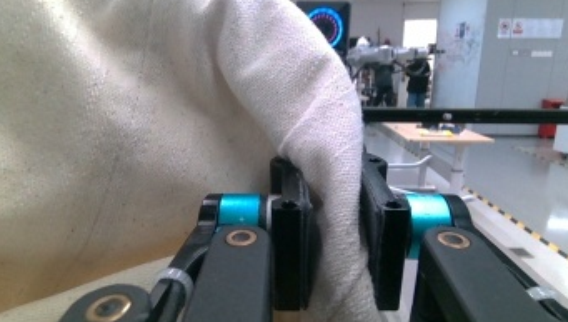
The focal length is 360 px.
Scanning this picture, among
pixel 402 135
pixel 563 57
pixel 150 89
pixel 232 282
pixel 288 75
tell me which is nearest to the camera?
pixel 232 282

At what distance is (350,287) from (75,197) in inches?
4.57

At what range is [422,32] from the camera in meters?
5.974

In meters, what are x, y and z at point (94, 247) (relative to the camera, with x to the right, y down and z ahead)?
(-0.072, 0.033, 0.138)

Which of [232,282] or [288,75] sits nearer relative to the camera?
[232,282]

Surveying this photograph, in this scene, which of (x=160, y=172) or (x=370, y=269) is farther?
(x=160, y=172)

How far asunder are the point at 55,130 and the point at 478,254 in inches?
5.91

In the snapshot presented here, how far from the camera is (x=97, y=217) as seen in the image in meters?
0.145

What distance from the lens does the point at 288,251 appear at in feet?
0.270

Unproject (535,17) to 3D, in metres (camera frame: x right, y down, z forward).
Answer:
(3.946, -2.248, 5.583)

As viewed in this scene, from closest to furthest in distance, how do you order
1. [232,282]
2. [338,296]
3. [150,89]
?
[232,282] < [338,296] < [150,89]

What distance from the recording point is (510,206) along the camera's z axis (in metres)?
3.287

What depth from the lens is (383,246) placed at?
0.079m

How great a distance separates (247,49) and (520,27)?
698.6cm

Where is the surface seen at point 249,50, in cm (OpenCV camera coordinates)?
(-1.1, -3.5, 11.4)

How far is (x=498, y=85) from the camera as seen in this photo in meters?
5.812

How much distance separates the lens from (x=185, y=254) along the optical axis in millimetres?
74

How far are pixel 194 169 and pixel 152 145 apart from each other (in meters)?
0.022

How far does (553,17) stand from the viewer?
5543mm

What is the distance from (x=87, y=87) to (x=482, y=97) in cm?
671.5

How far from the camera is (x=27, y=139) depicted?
141 mm

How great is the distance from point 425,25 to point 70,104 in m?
6.673

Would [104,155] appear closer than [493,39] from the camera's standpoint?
Yes
